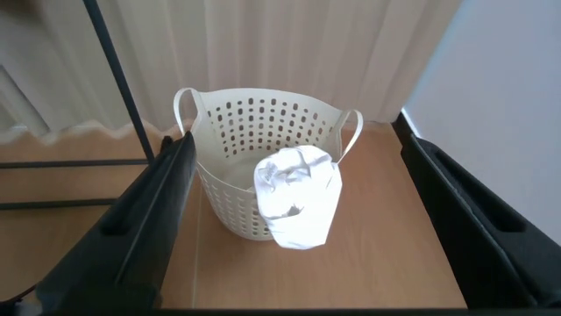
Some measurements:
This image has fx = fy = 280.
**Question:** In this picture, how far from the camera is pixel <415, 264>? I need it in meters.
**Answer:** 0.879 meters

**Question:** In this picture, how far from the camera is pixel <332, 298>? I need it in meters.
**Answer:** 0.799 meters

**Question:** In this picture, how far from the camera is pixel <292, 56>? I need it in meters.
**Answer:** 0.971 meters

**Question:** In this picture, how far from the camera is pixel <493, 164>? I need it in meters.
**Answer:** 0.811 meters

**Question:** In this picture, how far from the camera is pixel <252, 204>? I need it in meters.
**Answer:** 0.645 meters

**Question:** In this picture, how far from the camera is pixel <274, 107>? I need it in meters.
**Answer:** 0.901 meters

